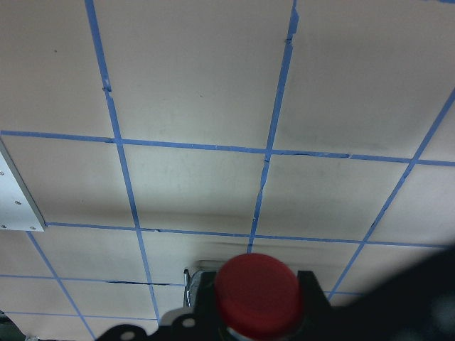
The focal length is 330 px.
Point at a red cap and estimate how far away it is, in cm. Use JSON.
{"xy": [258, 294], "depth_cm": 12.8}
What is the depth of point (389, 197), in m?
0.597
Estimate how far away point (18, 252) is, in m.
0.762
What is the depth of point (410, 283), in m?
0.823
